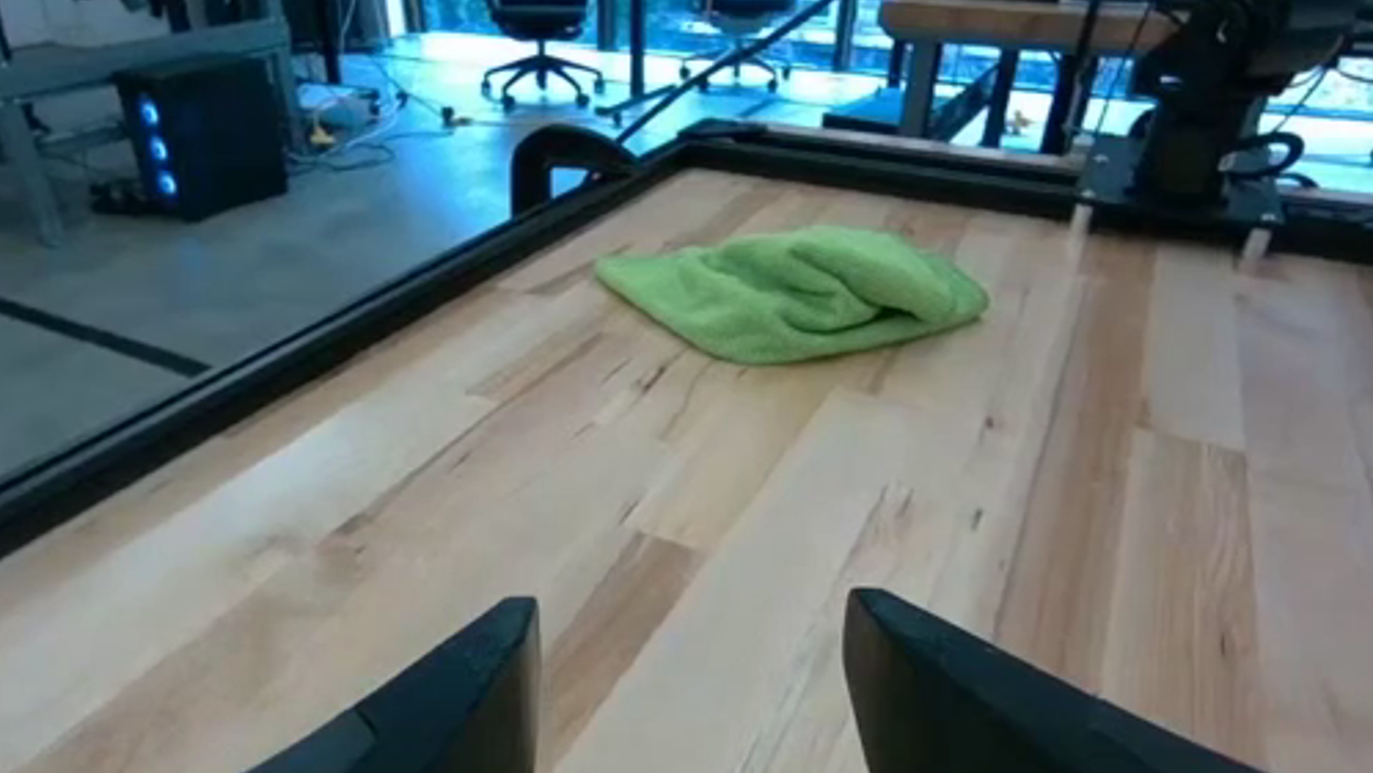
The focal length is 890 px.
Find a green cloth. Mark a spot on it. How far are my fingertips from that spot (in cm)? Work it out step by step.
Where the fingertips would meet: at (688, 632), depth ≈ 11.0 cm
Green cloth: at (807, 292), depth ≈ 44.7 cm
Ahead = object depth - fingertip depth = 44.7 - 11.0 = 33.7 cm
Right of the fingertips ≈ 9.1 cm
Down from the fingertips ≈ -11.1 cm
Distance = √(ahead² + right² + down²) = √(33.7² + 9.1² + (-11.1)²) = 36.6 cm
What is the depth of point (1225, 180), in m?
0.60
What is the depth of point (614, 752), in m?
0.26
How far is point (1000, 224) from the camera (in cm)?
63.8
